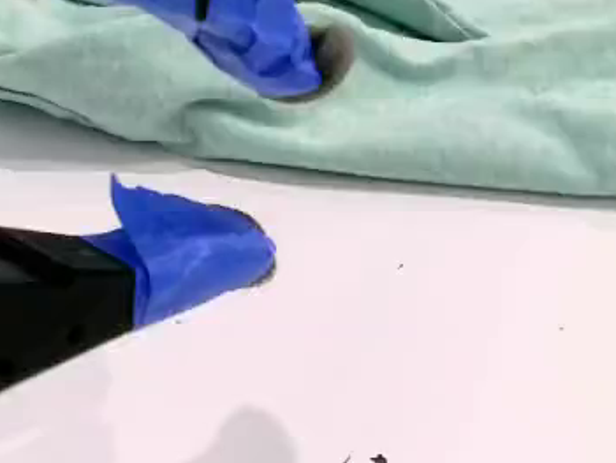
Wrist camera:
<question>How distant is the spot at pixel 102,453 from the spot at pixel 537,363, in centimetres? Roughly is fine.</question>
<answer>A string stretched from the spot at pixel 537,363 to the spot at pixel 102,453 would measure 9cm.</answer>
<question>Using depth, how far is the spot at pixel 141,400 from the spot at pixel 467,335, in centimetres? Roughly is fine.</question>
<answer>In the real scene, the spot at pixel 141,400 and the spot at pixel 467,335 are separated by 7cm, point to point.</answer>
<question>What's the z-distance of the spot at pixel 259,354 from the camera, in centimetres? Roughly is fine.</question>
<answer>The distance between the lens and the spot at pixel 259,354 is 17cm.</answer>
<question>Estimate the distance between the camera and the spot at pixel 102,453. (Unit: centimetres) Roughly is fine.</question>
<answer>Relative to the camera, the spot at pixel 102,453 sits at a depth of 15cm.</answer>
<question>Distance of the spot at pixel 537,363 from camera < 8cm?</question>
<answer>No</answer>
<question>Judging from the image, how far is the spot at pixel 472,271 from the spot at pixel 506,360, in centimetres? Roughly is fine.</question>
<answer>Straight-line distance, the spot at pixel 472,271 to the spot at pixel 506,360: 3cm.</answer>
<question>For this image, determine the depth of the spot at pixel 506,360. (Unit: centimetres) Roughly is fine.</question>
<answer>The distance from the camera to the spot at pixel 506,360 is 16cm.</answer>
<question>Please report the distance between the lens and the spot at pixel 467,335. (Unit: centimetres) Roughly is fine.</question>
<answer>The estimated depth of the spot at pixel 467,335 from the camera is 17cm.</answer>
